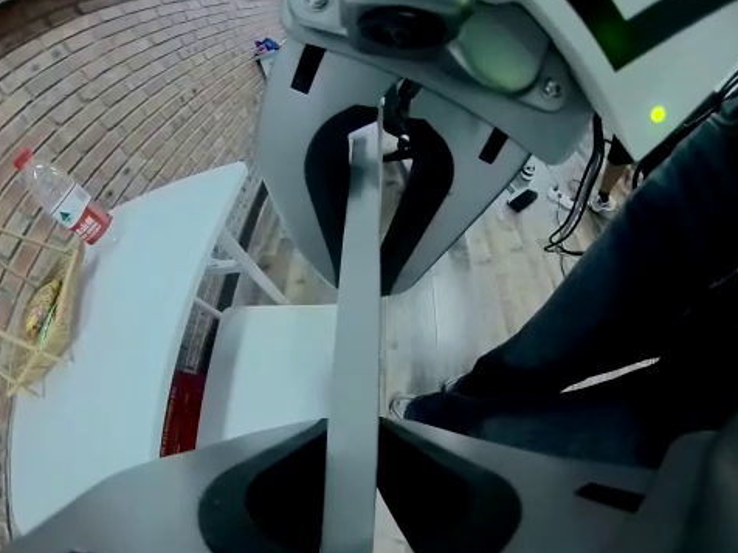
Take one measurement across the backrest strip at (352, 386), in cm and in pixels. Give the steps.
True size: about 1.7 cm
Edge pixels: (332, 386), (379, 388)
Size in pixels = sqrt((379 - 332)^2 + (388 - 386)^2) = 47 px
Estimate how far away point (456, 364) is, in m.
0.841
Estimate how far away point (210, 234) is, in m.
0.262
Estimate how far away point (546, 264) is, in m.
0.956
